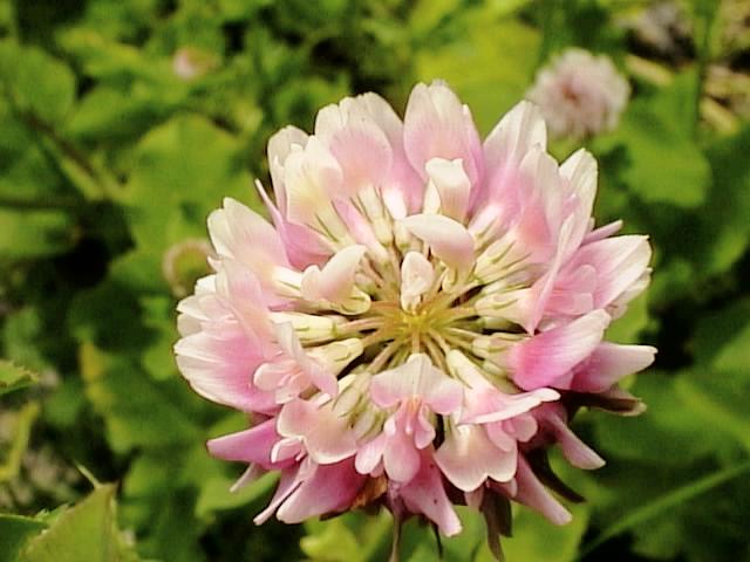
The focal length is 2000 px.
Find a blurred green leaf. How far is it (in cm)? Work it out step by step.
Pixel: (183, 180)
Opposite edges: (137, 242), (220, 130)
Apparent span = √((220 - 137)² + (242 - 130)²) = 139 px
True span ≈ 1.1 cm
Depth = focal length · true span / apparent span = 2000 · 1.1 / 139 = 15.8 cm
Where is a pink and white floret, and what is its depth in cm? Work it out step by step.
Pixel: (414, 314)
Opposite edges: (217, 402), (618, 223)
Apparent span = √((618 - 217)² + (402 - 223)²) = 439 px
True span ≈ 2.1 cm
Depth = focal length · true span / apparent span = 2000 · 2.1 / 439 = 9.6 cm
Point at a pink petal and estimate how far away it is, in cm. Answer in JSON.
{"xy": [401, 169], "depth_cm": 10.2}
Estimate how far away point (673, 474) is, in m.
0.147
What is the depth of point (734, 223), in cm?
15.6
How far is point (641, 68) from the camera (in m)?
0.182
